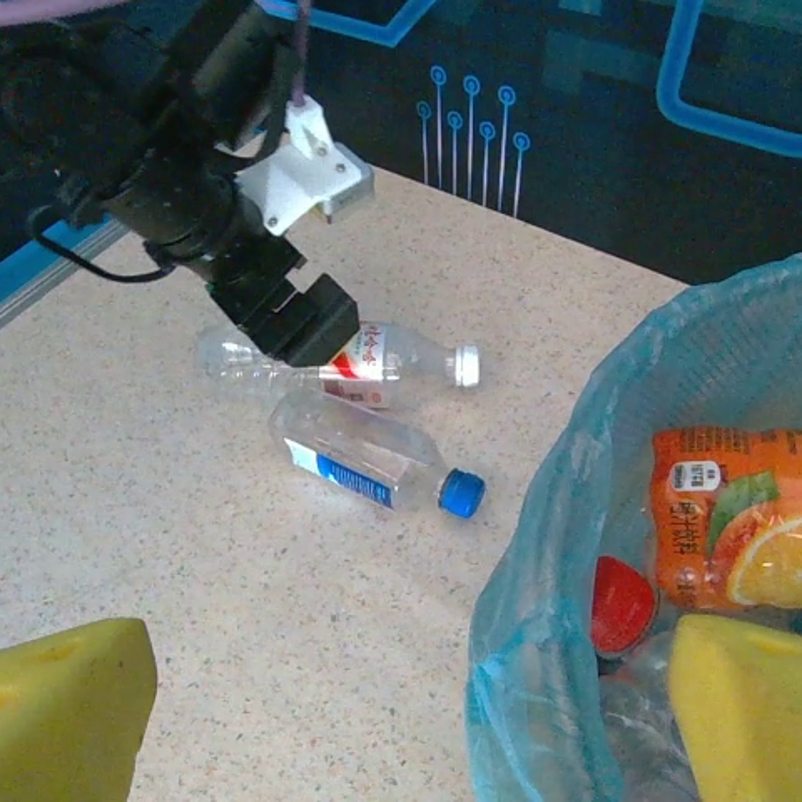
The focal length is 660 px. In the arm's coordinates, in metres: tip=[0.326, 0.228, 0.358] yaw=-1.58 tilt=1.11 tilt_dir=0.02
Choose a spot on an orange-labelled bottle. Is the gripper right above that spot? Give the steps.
Orange-labelled bottle: pixel (791, 538)
Spot straight below the gripper: below the picture
Error right in the picture ≈ 0.114 m
Error up in the picture ≈ 0.062 m
Picture right, in the arm's axes = (cos(yaw), sin(yaw)) = (cos(-1.58), sin(-1.58)) = (-0.009, -1.000)
Picture up, in the arm's axes = (-sin(yaw), cos(yaw)) = (1.000, -0.009)
Move = error right * picture right + error up * picture up = 0.114 * (-0.009, -1.000) + 0.062 * (1.000, -0.009) = (0.061, -0.115) m
Goal = tip + move = (0.326, 0.228) + (0.061, -0.115) = (0.387, 0.113) m
Length of the move = sqrt(0.061^2 + (-0.115)^2) = 0.130 m
Lined up (within 0.02 m)? 0.130 >= 0.02, so no
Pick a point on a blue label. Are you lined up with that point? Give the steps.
Blue label: pixel (356, 478)
Spot straight below the gripper: below the picture
Error right in the picture ≈ -0.055 m
Error up in the picture ≈ 0.213 m
Picture right, in the arm's axes = (cos(yaw), sin(yaw)) = (cos(-1.58), sin(-1.58)) = (-0.009, -1.000)
Picture up, in the arm's axes = (-sin(yaw), cos(yaw)) = (1.000, -0.009)
Move = error right * picture right + error up * picture up = -0.055 * (-0.009, -1.000) + 0.213 * (1.000, -0.009) = (0.213, 0.053) m
Goal = tip + move = (0.326, 0.228) + (0.213, 0.053) = (0.539, 0.281) m
Length of the move = sqrt(0.213^2 + 0.053^2) = 0.219 m
Lined up (within 0.02 m)? 0.219 >= 0.02, so no
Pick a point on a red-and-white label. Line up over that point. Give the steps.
Red-and-white label: pixel (376, 353)
Spot straight below the gripper: below the picture
Error right in the picture ≈ -0.039 m
Error up in the picture ≈ 0.306 m
Picture right, in the arm's axes = (cos(yaw), sin(yaw)) = (cos(-1.58), sin(-1.58)) = (-0.009, -1.000)
Picture up, in the arm's axes = (-sin(yaw), cos(yaw)) = (1.000, -0.009)
Move = error right * picture right + error up * picture up = -0.039 * (-0.009, -1.000) + 0.306 * (1.000, -0.009) = (0.306, 0.036) m
Goal = tip + move = (0.326, 0.228) + (0.306, 0.036) = (0.632, 0.264) m
Length of the move = sqrt(0.306^2 + 0.036^2) = 0.308 m
Already lined up (within 0.02 m)? 0.308 >= 0.02, so no
